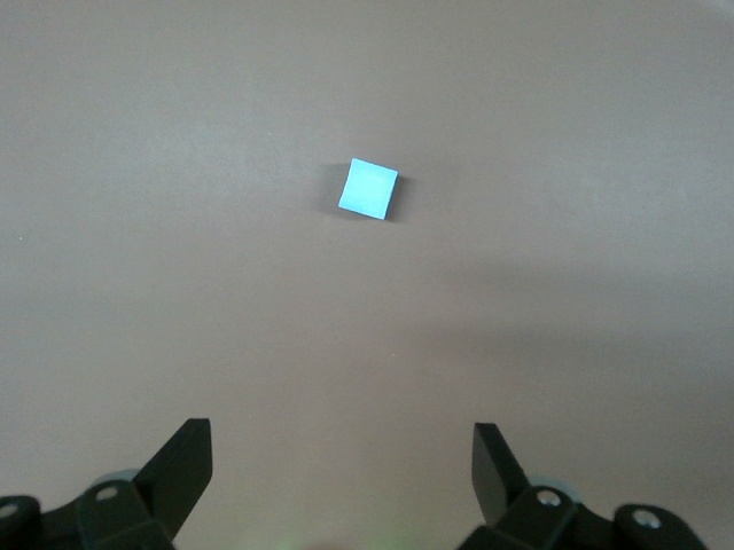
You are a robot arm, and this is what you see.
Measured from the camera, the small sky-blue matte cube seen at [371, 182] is 53.6 centimeters away.
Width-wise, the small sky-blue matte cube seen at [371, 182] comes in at 5.4 centimeters.
